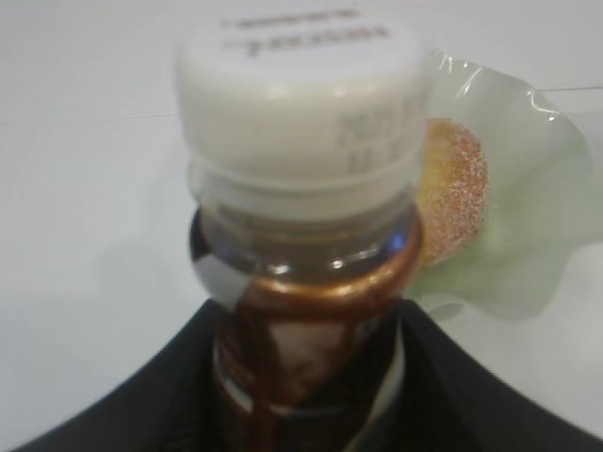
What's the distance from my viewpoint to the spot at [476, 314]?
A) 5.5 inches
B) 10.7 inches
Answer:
B
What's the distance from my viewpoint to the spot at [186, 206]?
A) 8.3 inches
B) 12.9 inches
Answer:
B
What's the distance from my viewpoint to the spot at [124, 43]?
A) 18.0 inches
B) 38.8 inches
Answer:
A
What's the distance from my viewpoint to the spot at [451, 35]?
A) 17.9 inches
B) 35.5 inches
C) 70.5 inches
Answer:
A
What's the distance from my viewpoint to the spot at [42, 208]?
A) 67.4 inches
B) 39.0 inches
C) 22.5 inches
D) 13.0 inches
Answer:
D
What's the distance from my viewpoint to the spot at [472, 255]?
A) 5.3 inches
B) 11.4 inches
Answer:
B
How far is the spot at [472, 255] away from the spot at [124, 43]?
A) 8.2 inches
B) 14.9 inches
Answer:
B
